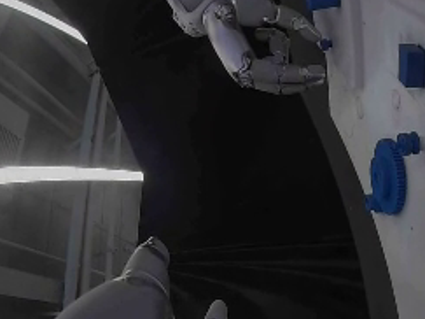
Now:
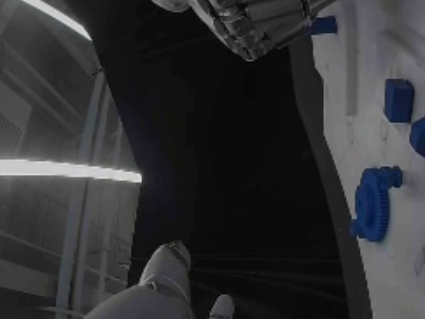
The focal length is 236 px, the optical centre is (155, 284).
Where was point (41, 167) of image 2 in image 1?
[41, 173]
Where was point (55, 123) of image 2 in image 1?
[53, 128]
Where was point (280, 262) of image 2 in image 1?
[288, 249]
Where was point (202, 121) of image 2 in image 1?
[201, 114]
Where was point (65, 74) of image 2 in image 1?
[61, 79]
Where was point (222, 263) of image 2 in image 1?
[230, 255]
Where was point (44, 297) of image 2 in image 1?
[51, 302]
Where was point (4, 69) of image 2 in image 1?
[0, 78]
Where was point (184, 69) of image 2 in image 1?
[181, 62]
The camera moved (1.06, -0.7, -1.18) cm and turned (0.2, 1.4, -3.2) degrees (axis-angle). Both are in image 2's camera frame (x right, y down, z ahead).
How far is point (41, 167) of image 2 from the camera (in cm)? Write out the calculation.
Same point in image 1: (41, 173)
Lens distortion: too large to triangulate
Estimated depth ≈ 138.5 cm
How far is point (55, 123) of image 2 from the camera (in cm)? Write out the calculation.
Same point in image 1: (53, 128)
Lens distortion: too large to triangulate
Estimated depth ≈ 212.1 cm
